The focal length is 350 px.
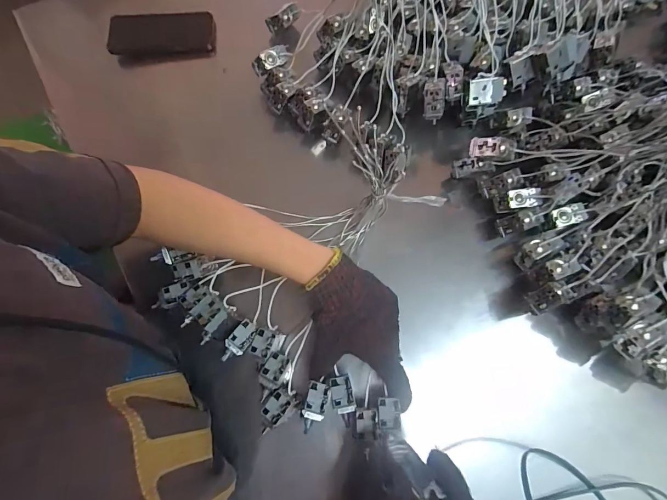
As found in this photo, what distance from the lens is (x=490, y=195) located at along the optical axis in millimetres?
484

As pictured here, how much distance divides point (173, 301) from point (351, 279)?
21.3cm

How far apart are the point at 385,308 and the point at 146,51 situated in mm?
586

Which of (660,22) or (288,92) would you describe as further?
(660,22)

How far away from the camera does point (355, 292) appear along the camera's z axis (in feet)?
1.24

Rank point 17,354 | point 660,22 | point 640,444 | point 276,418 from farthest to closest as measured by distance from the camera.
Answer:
point 660,22
point 640,444
point 276,418
point 17,354

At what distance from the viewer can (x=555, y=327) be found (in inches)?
18.00

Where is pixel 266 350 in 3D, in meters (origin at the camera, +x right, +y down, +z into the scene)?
(-0.075, 0.113, 0.396)

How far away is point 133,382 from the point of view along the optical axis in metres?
0.29

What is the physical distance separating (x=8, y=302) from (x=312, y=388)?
272 mm

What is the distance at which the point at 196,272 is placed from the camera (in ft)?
1.40

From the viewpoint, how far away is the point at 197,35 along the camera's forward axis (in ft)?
1.96

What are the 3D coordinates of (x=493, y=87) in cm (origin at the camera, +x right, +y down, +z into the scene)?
(21.3, -21.6, 47.1)

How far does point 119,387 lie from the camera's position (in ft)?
0.90

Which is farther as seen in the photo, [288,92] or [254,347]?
[288,92]

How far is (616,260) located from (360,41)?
48.1 centimetres

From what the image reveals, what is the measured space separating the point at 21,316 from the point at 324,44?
0.54 metres

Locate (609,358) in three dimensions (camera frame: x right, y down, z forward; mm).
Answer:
(342, 135, 440)

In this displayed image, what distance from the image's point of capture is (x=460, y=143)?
607 millimetres

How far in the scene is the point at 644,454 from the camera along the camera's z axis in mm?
415

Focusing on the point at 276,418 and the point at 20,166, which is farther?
the point at 276,418

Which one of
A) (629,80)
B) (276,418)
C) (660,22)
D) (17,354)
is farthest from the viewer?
(660,22)
